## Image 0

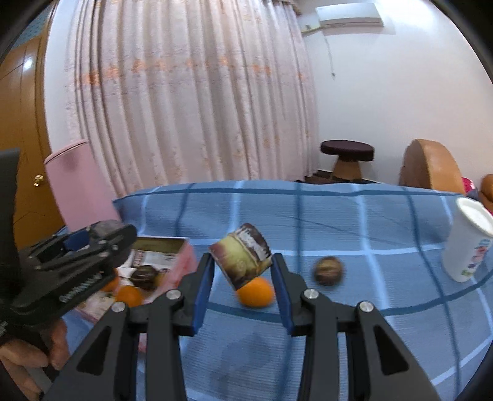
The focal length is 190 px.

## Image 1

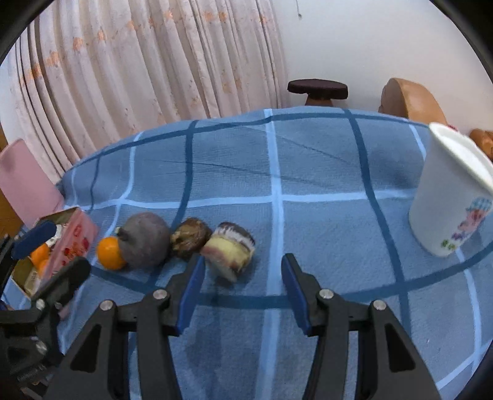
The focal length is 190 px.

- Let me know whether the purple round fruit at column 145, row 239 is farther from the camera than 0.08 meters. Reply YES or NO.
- YES
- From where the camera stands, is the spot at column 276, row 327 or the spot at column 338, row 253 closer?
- The spot at column 276, row 327
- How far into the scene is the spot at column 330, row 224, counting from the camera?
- 0.155 meters
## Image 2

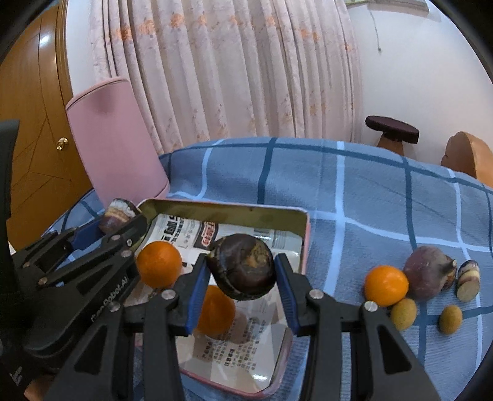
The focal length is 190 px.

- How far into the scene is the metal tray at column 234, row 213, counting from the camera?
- 0.198 meters
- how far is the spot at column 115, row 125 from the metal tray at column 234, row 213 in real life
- 0.215 meters
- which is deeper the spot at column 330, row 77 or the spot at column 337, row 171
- The spot at column 330, row 77
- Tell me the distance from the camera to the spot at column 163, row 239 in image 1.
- 0.146 meters
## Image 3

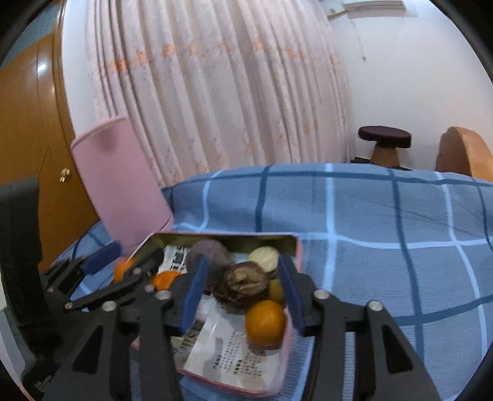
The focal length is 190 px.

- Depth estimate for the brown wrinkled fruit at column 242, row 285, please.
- 0.141 meters
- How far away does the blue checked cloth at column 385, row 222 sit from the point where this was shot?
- 0.200 meters
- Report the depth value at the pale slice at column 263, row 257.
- 0.185 meters
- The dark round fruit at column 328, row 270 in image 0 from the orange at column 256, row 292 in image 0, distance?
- 0.085 meters
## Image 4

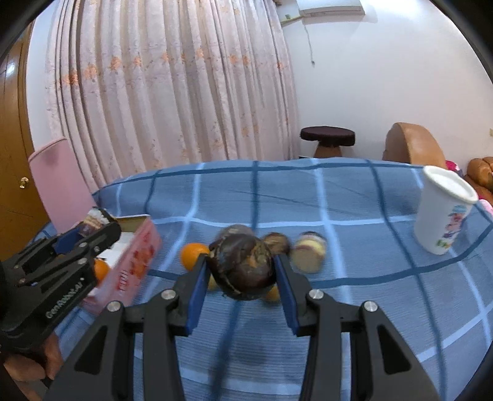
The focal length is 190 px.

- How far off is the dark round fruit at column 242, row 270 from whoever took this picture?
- 0.101 meters
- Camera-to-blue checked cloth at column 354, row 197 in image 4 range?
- 0.257 meters
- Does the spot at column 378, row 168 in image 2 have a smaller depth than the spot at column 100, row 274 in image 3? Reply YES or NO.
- YES
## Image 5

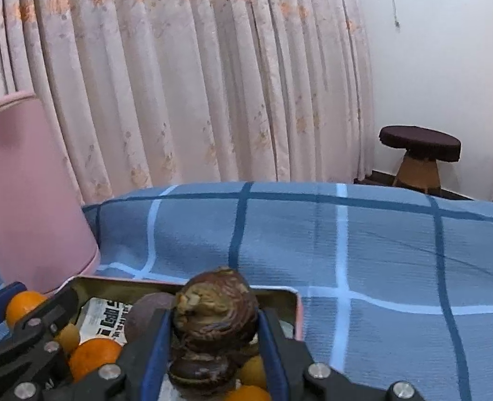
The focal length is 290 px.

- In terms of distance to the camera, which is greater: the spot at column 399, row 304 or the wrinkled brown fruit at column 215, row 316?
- The spot at column 399, row 304
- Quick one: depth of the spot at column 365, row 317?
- 0.203 meters
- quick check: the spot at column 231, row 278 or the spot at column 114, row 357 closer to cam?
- The spot at column 231, row 278
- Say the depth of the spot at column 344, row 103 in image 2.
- 1.523 meters
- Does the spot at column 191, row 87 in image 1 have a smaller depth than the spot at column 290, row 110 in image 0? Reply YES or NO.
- YES
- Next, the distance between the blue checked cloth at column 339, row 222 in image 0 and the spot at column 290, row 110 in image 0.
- 1.912 meters
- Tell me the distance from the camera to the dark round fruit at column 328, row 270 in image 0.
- 0.190 meters
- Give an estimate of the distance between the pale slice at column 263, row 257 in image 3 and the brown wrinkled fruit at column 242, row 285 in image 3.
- 0.050 meters
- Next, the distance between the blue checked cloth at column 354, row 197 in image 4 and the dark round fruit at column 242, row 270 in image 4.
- 0.241 meters
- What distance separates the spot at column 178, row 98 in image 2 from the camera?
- 0.798 meters
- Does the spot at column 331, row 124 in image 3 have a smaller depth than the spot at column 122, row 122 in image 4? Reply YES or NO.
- NO
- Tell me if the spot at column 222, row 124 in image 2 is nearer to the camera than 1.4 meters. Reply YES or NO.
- YES
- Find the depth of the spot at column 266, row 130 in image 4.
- 1.843 meters
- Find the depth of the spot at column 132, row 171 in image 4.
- 0.980 meters
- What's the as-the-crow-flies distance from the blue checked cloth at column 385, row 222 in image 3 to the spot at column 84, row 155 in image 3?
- 0.451 meters
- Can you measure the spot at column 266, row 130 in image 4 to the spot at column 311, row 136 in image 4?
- 0.479 meters
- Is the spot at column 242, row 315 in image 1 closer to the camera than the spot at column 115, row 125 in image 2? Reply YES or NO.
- YES
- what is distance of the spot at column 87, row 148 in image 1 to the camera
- 0.730 meters
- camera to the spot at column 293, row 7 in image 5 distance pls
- 1.377 meters
